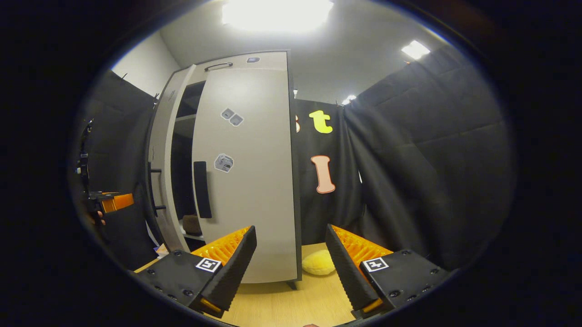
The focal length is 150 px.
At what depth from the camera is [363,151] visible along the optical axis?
3.523 feet

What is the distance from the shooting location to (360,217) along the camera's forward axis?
3.542 ft

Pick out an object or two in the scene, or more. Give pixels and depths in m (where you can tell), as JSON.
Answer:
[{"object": "shoe cabinet", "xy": [218, 63]}, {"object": "yellow plush", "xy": [318, 263], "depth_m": 0.499}, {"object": "wooden floor", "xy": [295, 304]}]

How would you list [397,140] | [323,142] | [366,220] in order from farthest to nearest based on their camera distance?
[323,142], [366,220], [397,140]

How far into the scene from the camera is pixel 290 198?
0.337 meters

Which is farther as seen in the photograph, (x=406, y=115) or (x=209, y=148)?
(x=406, y=115)

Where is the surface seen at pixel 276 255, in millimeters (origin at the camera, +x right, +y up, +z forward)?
(-42, -265, 318)

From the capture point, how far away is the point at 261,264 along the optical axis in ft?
1.007

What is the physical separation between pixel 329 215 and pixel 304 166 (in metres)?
0.496

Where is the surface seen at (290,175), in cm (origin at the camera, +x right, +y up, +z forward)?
(-0.3, -2.2, 34.2)

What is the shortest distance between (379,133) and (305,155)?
0.612m

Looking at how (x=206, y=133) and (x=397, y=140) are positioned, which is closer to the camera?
(x=206, y=133)

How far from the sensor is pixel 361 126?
107.2cm

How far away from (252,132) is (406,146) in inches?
31.95

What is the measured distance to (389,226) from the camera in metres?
0.714

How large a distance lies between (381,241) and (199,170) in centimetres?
114.3

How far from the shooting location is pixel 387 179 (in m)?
0.804

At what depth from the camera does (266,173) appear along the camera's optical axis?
1.077ft
